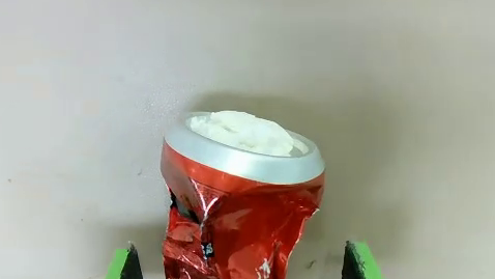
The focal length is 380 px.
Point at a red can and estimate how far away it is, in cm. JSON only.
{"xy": [242, 206], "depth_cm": 10.5}
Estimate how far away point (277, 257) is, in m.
0.12
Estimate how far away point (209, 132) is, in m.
0.11
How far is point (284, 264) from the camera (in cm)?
12.2
